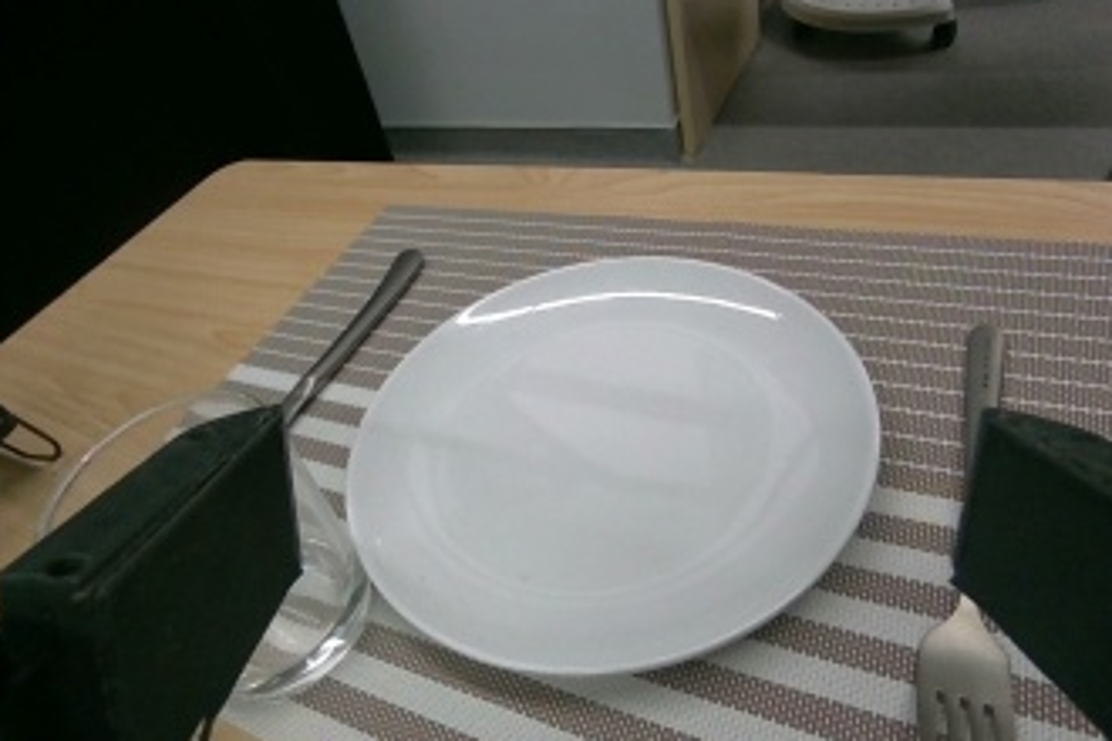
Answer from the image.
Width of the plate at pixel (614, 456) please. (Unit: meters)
About 0.194 m.
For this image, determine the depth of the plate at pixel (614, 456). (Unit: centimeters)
About 28.4 cm.
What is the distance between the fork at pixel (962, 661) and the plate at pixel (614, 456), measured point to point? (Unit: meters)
About 0.132 m.
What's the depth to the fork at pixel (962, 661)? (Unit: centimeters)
About 20.8 cm.
